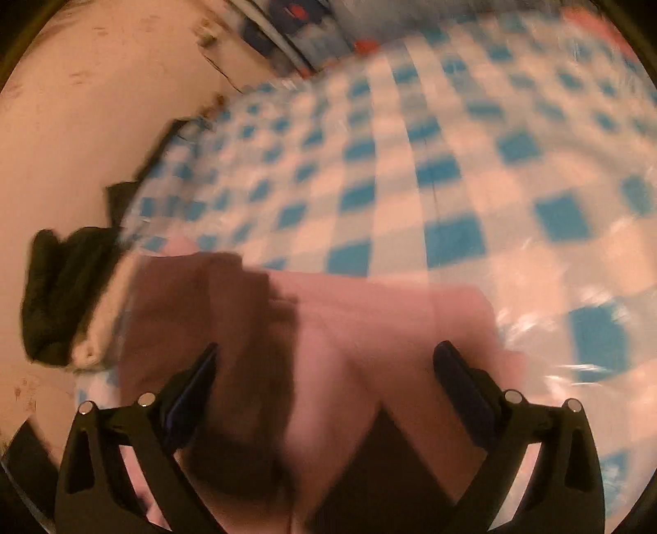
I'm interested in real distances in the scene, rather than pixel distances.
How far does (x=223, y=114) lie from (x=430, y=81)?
0.608m

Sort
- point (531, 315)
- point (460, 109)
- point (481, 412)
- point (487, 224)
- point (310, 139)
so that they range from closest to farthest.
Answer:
1. point (481, 412)
2. point (531, 315)
3. point (487, 224)
4. point (460, 109)
5. point (310, 139)

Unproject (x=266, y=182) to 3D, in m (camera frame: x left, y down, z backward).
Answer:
(0.129, -0.190, -0.480)

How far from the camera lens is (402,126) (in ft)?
1.131

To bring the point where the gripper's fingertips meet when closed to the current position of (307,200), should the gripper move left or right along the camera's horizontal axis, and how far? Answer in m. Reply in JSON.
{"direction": "left", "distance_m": 0.035}

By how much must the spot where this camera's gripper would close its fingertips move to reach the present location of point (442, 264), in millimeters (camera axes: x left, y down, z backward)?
(-92, -46, -66)

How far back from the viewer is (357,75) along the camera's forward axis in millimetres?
443

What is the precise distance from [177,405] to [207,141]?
2.512 feet

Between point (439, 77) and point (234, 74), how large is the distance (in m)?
0.896

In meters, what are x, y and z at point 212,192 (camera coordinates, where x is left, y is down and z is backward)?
(0.289, -0.202, -0.550)

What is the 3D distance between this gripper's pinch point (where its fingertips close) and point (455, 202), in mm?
186

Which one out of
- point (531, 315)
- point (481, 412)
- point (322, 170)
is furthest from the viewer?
point (322, 170)

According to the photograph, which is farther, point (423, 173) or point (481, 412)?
point (423, 173)

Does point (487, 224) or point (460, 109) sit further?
point (460, 109)

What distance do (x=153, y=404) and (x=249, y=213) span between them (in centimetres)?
43.4

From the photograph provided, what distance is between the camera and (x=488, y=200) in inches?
7.77

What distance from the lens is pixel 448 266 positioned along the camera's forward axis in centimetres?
19.1

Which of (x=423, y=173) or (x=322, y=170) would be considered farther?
(x=322, y=170)

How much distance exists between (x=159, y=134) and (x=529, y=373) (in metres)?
1.243

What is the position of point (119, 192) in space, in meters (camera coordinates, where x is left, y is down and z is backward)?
(0.649, -0.254, -0.545)

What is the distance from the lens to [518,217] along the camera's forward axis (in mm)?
168

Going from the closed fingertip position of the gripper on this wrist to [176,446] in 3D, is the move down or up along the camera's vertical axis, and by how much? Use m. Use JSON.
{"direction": "down", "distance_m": 0.020}

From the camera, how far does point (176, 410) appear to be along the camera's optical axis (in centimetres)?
6.4

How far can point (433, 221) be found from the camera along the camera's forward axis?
0.735ft

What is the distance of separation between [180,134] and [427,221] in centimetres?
77.4

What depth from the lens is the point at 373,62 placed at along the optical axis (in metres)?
0.425

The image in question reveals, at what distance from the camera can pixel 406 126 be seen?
1.112ft
